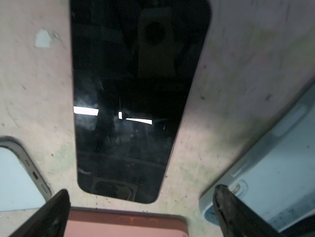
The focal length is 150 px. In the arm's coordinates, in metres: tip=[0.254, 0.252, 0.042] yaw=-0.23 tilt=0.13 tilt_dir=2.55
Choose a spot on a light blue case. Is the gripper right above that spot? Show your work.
Light blue case: pixel (292, 155)
Spot straight below the gripper: (142, 160)
Gap right in the picture ≈ 0.110 m
Gap up in the picture ≈ 0.011 m
Picture right, in the arm's axes = (cos(yaw), sin(yaw)) = (cos(-0.23), sin(-0.23)) = (0.974, -0.228)
Picture up, in the arm's axes = (-sin(yaw), cos(yaw)) = (0.228, 0.974)
Move = gap right × picture right + gap up × picture up = 0.110 × (0.974, -0.228) + 0.011 × (0.228, 0.974) = (0.110, -0.014) m
Goal = tip + move = (0.254, 0.252) + (0.110, -0.014) = (0.364, 0.238) m
Distance to move = √(0.110² + (-0.014)²) = 0.111 m
Lined up (within 0.02 m)? 0.111 ≥ 0.02, so no
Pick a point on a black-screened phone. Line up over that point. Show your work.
Black-screened phone: pixel (138, 86)
Spot straight below the gripper: (142, 160)
Gap right in the picture ≈ -0.003 m
Gap up in the picture ≈ 0.058 m
Picture right, in the arm's axes = (cos(yaw), sin(yaw)) = (cos(-0.23), sin(-0.23)) = (0.974, -0.228)
Picture up, in the arm's axes = (-sin(yaw), cos(yaw)) = (0.228, 0.974)
Move = gap right × picture right + gap up × picture up = -0.003 × (0.974, -0.228) + 0.058 × (0.228, 0.974) = (0.010, 0.057) m
Goal = tip + move = (0.254, 0.252) + (0.010, 0.057) = (0.264, 0.309) m
Distance to move = √(0.010² + 0.057²) = 0.058 m
Lined up to begin with (within 0.02 m)? 0.058 ≥ 0.02, so no
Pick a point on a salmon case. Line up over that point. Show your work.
Salmon case: pixel (126, 223)
Spot straight below the gripper: (142, 160)
Gap right in the picture ≈ -0.016 m
Gap up in the picture ≈ -0.068 m
Picture right, in the arm's axes = (cos(yaw), sin(yaw)) = (cos(-0.23), sin(-0.23)) = (0.974, -0.228)
Picture up, in the arm's axes = (-sin(yaw), cos(yaw)) = (0.228, 0.974)
Move = gap right × picture right + gap up × picture up = -0.016 × (0.974, -0.228) + (-0.068) × (0.228, 0.974) = (-0.031, -0.063) m
Goal = tip + move = (0.254, 0.252) + (-0.031, -0.063) = (0.223, 0.189) m
Distance to move = √((-0.031)² + (-0.063)²) = 0.070 m
Lined up to begin with (within 0.02 m)? 0.070 ≥ 0.02, so no
